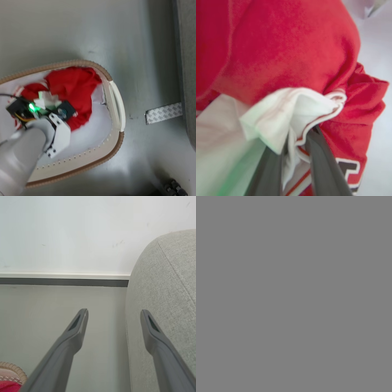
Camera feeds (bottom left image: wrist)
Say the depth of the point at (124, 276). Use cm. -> Depth: 60.8 cm.
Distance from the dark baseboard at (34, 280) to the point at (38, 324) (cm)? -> 24.9 cm
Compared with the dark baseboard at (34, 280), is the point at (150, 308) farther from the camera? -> nope
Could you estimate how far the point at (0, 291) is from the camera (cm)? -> 63.5 cm or so.
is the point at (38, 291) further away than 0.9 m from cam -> nope
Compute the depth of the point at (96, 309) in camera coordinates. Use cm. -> Approximately 54.9 cm.
